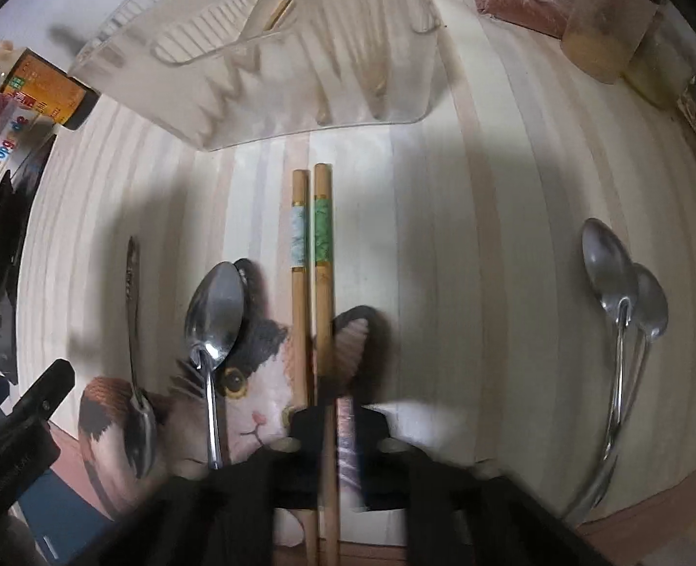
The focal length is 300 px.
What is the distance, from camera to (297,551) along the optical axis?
123 mm

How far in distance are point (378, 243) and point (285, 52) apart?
96 millimetres

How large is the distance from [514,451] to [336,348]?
0.106 m

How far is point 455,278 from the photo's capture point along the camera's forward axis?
135mm

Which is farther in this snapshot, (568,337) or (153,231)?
(153,231)

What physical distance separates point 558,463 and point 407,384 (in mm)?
101

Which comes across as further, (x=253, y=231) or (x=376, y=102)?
(x=253, y=231)

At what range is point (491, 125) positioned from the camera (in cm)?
14.1

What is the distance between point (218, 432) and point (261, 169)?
0.153 metres

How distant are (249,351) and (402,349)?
7.7 centimetres

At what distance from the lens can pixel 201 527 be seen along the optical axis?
0.048 m

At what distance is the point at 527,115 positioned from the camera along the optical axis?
0.454 feet

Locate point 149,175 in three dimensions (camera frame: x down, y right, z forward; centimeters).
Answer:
(-8.5, -14.8, 18.1)

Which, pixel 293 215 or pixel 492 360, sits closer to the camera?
pixel 492 360

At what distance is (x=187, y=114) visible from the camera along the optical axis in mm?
115

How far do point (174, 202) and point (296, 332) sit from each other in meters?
0.124

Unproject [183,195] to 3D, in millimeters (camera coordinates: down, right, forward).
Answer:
(-60, -107, 171)

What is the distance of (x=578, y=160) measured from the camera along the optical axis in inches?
5.09

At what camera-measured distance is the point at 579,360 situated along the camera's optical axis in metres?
0.116

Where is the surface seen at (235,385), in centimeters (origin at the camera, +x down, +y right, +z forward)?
(5.4, -6.0, 14.6)

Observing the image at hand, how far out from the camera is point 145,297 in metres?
0.166
